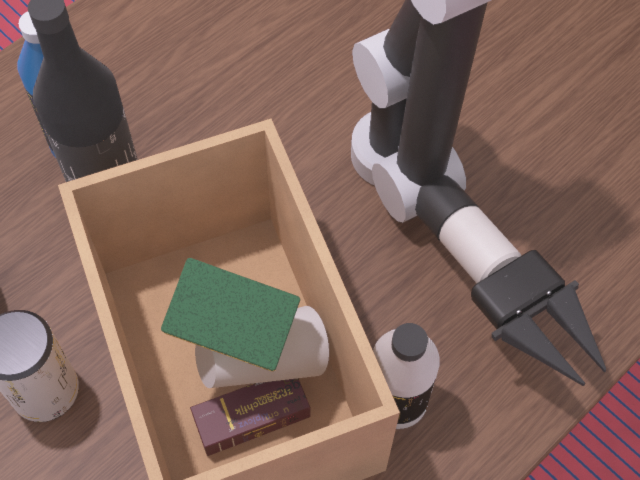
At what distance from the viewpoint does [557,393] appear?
1.003 m

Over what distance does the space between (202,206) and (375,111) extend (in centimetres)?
19.7

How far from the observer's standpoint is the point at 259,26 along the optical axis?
3.975 ft

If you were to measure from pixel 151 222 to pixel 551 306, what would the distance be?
38.8cm

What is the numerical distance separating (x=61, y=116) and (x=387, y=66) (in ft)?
0.972

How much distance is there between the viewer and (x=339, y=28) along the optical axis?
3.973 ft

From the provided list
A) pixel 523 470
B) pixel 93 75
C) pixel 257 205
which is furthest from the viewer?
pixel 257 205

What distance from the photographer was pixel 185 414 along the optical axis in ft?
3.237

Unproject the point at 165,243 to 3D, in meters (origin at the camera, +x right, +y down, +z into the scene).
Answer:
(-0.157, 0.004, 1.049)

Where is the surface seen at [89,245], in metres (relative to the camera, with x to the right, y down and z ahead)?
(-0.199, 0.005, 0.890)

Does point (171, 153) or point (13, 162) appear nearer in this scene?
point (171, 153)

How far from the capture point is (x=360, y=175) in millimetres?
1110

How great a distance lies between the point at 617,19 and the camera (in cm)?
122.0

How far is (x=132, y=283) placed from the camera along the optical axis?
105.1 centimetres

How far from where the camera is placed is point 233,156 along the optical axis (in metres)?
0.958

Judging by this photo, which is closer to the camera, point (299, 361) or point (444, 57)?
point (444, 57)

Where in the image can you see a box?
(249, 413)

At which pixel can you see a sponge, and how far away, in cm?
(230, 314), 87.9 cm

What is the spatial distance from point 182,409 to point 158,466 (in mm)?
196
